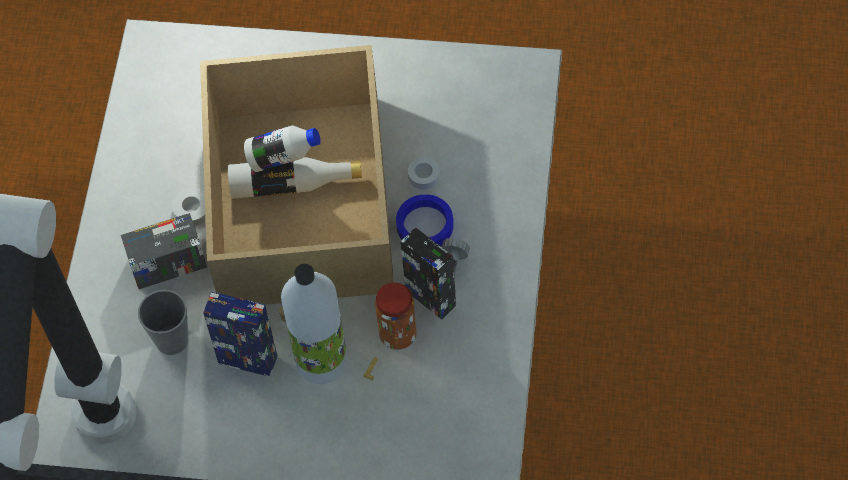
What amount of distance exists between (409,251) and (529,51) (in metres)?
0.572

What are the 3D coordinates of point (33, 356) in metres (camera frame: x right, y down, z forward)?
(-0.819, 0.244, 4.170)

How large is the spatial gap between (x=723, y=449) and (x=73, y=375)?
1469 mm

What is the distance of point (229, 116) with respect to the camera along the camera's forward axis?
3.598m

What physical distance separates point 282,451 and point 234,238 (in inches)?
16.37

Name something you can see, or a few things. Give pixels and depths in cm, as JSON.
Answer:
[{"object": "bottle", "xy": [279, 147], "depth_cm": 340.4}]

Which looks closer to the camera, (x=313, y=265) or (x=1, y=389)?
(x=1, y=389)

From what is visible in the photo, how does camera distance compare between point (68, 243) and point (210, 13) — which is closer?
point (68, 243)

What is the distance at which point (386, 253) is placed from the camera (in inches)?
129.53

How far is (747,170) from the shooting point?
4321mm

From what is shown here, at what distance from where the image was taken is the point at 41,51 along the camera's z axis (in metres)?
4.557

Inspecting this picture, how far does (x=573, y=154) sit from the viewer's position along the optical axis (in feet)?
14.304

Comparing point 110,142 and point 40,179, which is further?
point 40,179

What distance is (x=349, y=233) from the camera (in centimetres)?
346.8

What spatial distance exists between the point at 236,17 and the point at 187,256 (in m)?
1.303

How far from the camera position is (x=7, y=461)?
273.1 centimetres

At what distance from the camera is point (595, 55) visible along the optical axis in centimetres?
448.7

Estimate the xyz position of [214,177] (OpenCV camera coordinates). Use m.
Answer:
(-0.359, -0.107, 3.411)
